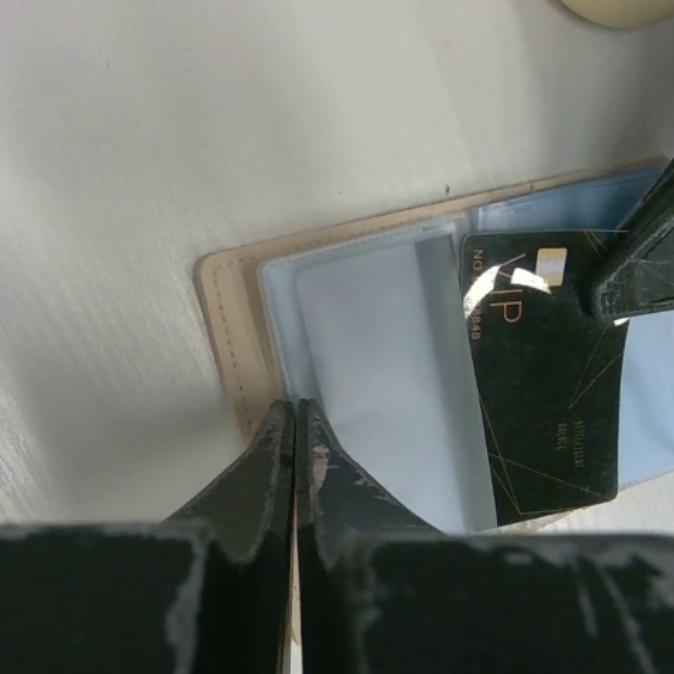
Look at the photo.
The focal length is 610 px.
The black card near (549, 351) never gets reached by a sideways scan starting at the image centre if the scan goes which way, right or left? left
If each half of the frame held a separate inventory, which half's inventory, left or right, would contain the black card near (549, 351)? right
